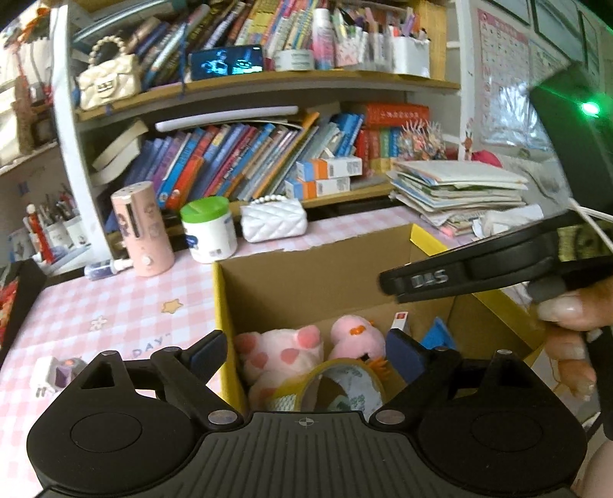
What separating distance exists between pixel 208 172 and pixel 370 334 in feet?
1.644

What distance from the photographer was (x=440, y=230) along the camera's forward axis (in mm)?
566

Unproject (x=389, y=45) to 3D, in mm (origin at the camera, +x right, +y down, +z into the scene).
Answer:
(180, -488, 483)

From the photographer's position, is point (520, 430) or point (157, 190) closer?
point (520, 430)

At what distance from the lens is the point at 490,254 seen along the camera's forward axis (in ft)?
0.369

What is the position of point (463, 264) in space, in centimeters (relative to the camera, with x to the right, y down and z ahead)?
(7.4, 0.0, 12.3)

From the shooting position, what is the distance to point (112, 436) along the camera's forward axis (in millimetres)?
44

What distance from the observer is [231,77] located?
1.477ft

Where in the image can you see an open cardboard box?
(329, 275)

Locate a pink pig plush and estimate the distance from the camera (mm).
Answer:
[279,355], 239 mm

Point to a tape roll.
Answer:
(333, 385)

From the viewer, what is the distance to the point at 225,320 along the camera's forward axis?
9.33 inches

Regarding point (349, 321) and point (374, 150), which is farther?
point (374, 150)

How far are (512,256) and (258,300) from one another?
0.260 metres

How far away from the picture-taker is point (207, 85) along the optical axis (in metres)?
0.439

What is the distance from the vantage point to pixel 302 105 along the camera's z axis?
63.8cm

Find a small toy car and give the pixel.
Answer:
(57, 374)

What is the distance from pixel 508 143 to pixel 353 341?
148.2cm

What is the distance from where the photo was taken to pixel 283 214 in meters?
0.538

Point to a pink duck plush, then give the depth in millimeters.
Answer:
(355,337), 275 millimeters

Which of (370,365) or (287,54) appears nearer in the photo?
(370,365)

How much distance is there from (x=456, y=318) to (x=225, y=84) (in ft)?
1.793
